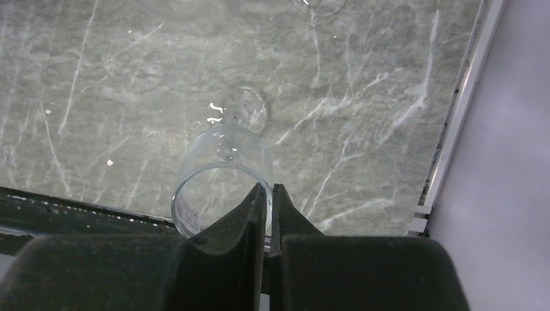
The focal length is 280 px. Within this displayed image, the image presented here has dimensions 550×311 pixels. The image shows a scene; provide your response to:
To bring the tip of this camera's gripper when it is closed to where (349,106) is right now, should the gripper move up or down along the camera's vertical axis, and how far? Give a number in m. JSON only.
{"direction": "up", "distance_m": 0.075}

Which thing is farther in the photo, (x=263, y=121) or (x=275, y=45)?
(x=263, y=121)

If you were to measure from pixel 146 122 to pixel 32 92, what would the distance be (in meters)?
0.166

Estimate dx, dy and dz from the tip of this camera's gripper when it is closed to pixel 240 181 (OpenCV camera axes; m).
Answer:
(-0.047, 0.018, 0.232)

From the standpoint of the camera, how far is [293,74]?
1.087ft

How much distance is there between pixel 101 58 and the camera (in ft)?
1.160

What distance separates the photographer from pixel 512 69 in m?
0.290

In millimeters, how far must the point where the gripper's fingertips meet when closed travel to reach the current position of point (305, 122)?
209

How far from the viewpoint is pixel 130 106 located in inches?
14.51

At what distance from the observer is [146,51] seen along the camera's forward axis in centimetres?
34.4

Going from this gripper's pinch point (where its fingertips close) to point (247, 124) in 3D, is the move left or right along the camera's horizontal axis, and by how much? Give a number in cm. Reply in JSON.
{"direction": "left", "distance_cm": 3.6}

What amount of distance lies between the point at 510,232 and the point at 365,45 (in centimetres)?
23.7

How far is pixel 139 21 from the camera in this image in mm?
333

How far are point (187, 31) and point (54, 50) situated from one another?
0.183 metres

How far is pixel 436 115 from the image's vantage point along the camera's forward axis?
0.326 metres

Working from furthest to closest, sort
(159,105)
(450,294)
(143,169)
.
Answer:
(143,169) > (159,105) > (450,294)

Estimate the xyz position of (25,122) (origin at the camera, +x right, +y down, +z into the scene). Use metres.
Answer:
(-0.362, -0.046, 0.396)

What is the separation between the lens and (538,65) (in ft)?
0.852

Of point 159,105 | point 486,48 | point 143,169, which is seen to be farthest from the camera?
point 143,169

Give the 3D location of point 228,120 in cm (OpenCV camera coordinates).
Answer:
(-6.5, -4.2, 35.9)

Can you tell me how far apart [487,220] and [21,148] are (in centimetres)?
62.0

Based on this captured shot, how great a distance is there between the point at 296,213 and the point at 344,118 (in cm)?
25.8

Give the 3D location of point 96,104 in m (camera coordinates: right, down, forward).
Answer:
(-0.245, -0.066, 0.374)

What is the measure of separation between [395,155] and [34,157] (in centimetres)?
51.1

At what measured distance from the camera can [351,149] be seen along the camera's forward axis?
13.80 inches

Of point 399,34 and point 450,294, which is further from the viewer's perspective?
point 399,34

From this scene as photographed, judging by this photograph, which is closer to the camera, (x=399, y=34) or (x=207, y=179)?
(x=399, y=34)
